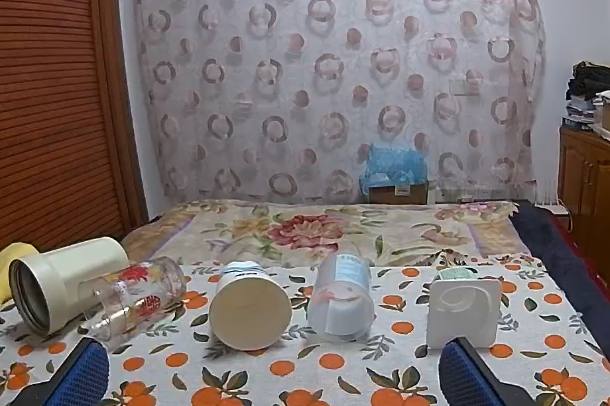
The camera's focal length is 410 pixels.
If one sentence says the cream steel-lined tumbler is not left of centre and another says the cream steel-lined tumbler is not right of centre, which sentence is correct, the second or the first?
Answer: The second
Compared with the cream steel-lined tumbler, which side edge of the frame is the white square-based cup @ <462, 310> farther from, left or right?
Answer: Left
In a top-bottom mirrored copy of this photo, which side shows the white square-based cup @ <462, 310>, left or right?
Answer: Right
